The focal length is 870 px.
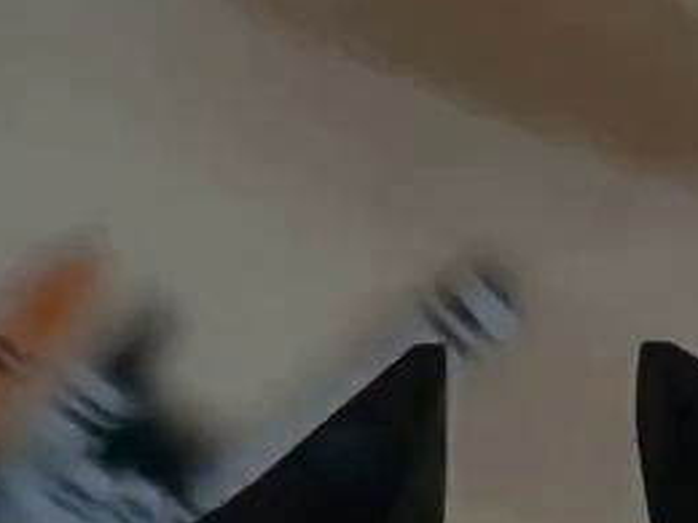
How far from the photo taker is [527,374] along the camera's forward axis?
14.1 centimetres

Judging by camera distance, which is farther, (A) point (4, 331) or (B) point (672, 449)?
(A) point (4, 331)

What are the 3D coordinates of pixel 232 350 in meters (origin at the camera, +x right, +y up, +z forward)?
(-0.018, -0.014, 0.148)

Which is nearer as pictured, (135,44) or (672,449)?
(672,449)

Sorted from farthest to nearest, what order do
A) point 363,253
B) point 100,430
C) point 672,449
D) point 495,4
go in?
1. point 100,430
2. point 363,253
3. point 495,4
4. point 672,449

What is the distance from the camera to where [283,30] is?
0.399 ft

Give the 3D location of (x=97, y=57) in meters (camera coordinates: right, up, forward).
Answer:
(-0.035, 0.029, 0.128)

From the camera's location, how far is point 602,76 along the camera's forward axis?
0.12m

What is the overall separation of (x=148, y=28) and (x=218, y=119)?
1.6 cm

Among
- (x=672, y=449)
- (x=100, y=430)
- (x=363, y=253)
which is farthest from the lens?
(x=100, y=430)

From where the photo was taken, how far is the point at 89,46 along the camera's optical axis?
0.13 meters

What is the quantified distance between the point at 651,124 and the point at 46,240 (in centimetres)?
9.4

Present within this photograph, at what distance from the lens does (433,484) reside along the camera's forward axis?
8.7 cm

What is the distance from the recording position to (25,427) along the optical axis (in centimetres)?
16.0

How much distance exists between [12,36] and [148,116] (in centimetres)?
2.2

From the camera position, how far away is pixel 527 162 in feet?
0.41

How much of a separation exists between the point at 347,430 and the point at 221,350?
0.07m

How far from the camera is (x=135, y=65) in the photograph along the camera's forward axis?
128mm

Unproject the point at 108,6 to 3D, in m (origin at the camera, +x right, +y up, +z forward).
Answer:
(-0.033, 0.035, 0.125)

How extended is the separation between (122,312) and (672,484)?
93 mm

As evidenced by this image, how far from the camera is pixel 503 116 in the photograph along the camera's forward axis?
12.1cm

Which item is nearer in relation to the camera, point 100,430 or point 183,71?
point 183,71
